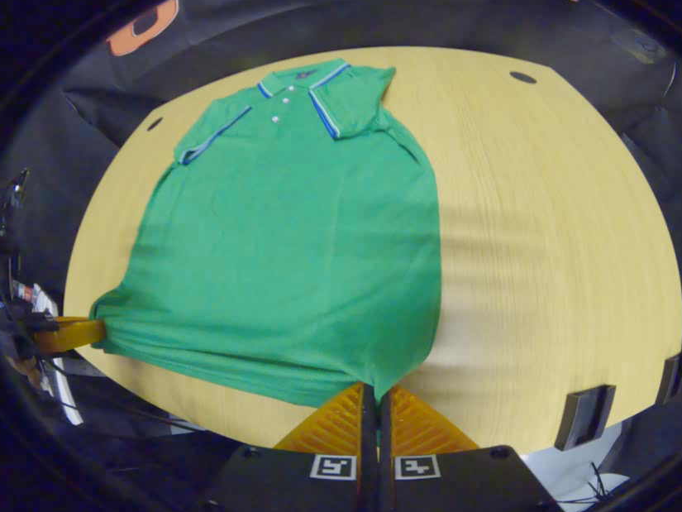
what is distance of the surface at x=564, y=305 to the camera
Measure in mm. 167 mm
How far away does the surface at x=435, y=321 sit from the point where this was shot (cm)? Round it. 19 cm
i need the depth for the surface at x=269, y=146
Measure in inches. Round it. 12 in
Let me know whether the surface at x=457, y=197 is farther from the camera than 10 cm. yes
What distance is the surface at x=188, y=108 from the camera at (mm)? 452 mm
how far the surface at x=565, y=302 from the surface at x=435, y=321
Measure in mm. 127 mm
